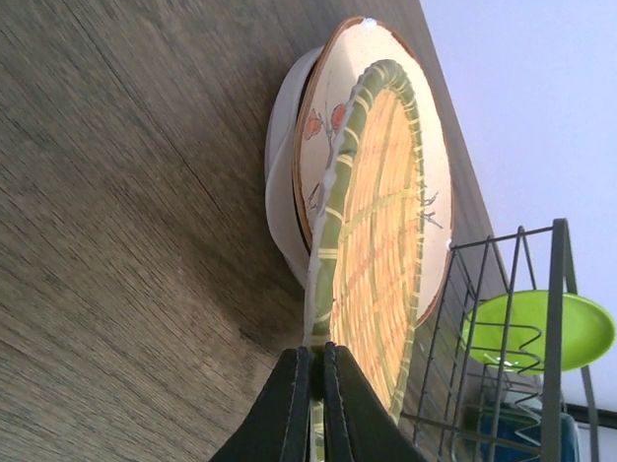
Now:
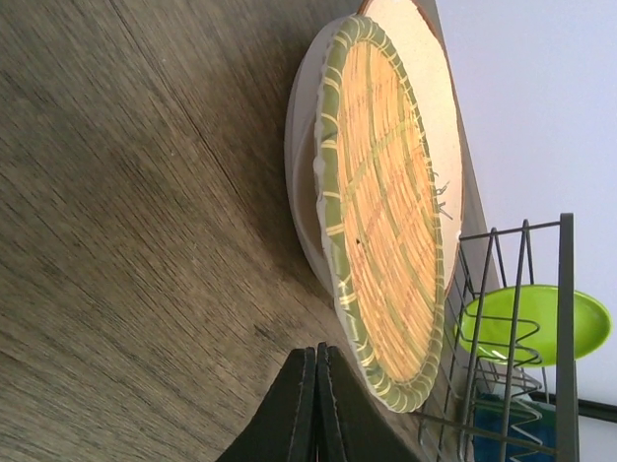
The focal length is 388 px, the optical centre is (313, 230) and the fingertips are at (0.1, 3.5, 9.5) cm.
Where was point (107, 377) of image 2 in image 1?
[101, 371]
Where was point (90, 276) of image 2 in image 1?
[85, 284]
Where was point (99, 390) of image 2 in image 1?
[93, 381]
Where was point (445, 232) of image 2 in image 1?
[434, 242]
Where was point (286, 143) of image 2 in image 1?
[265, 163]
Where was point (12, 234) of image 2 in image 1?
[19, 250]
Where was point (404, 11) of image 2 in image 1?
[378, 38]
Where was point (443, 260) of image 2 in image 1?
[421, 276]
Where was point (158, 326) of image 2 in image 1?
[146, 328]
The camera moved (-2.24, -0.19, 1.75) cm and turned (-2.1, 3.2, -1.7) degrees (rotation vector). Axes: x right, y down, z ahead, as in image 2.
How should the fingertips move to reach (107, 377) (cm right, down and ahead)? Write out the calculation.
In image 1: (101, 371)
Lens distortion: small
Corrected for the turn = (101, 371) rotated by (2.1, -3.2, 1.7) degrees = (71, 353)
Parallax in x = 71 - 107 = -36 px
Pixels from centre = 71 - 313 = -242 px
Depth = (focal length * move right - pixels from centre * move ahead) / parallax = (388 * (-2.24) - (-242) * 1.75) / (-36) = (-869.12 - (-423.5)) / (-36) = -445.62 / (-36) = 12.4 cm
Right of the camera ~ -6.7 cm
Down from the camera ~ 4.8 cm
Offset = (right, down, depth) - fingertips = (-6.7, 4.8, 12.4) - (0.1, 3.5, 9.5) = (-6.8, 1.3, 2.9) cm
Between the fingers? no
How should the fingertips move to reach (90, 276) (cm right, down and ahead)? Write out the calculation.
In image 1: (85, 284)
Lens distortion: small
Corrected for the turn = (85, 284) rotated by (2.1, -3.2, 1.7) degrees = (55, 264)
Parallax in x = 55 - 90 = -35 px
Pixels from centre = 55 - 313 = -258 px
Depth = (focal length * move right - pixels from centre * move ahead) / parallax = (388 * (-2.24) - (-258) * 1.75) / (-35) = (-869.12 - (-451.5)) / (-35) = -417.62 / (-35) = 11.9 cm
Right of the camera = (x - centre x) * depth / focal length = (90 - 313) * 11.9 / 388 = -6.8 cm
Down from the camera = (y - centre y) * depth / focal length = (276 - 230) * 11.9 / 388 = 1.4 cm
Offset = (right, down, depth) - fingertips = (-6.8, 1.4, 11.9) - (0.1, 3.5, 9.5) = (-6.9, -2.1, 2.4) cm
Between the fingers? no
